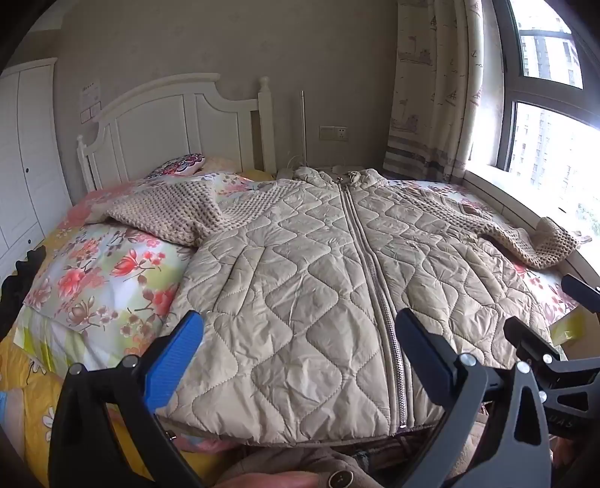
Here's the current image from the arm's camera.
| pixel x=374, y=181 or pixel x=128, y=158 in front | pixel x=374, y=181 |
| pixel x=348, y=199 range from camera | 50.9 centimeters |
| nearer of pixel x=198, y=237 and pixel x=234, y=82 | pixel x=198, y=237 |
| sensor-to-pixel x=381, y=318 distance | 23.2 centimeters |
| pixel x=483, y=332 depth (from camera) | 19.1 centimeters |
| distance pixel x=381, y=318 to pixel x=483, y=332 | 13.2 centimeters |
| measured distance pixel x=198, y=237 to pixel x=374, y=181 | 44.4 centimeters |
